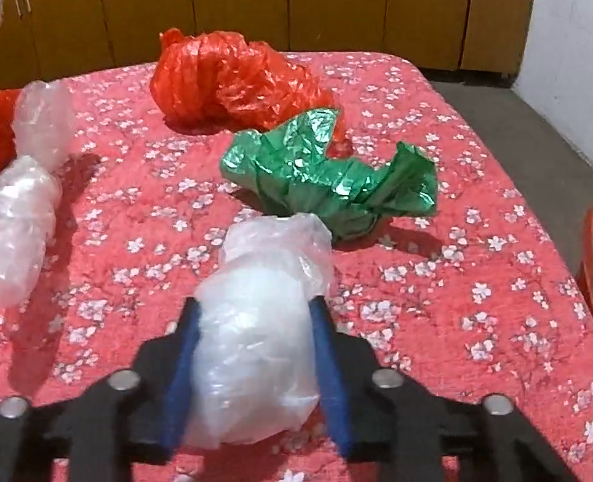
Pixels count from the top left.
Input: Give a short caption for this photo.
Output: Gripper among crumpled plastic bags
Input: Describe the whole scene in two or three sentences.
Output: Several crumpled plastic bags in red, green and translucent white lie on a surface covered with a pinkish-red floral cloth. A dark gripper with blue-lined fingers is positioned around a white bag in the foreground. Brown wooden panels and a pale wall are visible in the background.
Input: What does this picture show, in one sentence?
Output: A gripper reaches around a white plastic bundle on a floral cloth, with other crumpled red, green and whitish plastic bags nearby.
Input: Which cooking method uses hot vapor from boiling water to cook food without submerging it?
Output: Steaming
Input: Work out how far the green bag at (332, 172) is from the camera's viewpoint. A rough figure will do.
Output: Roughly 18 centimetres
